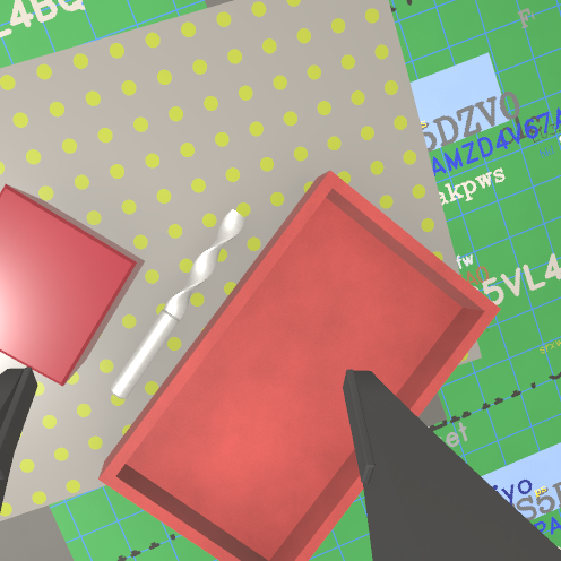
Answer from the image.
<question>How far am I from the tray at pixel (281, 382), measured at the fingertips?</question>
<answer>162 millimeters</answer>
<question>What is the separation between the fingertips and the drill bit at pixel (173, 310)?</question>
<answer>143 millimeters</answer>
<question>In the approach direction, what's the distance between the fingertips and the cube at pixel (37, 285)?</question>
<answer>79 millimeters</answer>
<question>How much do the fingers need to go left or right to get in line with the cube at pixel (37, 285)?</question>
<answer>67 millimeters to the left</answer>
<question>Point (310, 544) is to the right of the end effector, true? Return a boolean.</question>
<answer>true</answer>
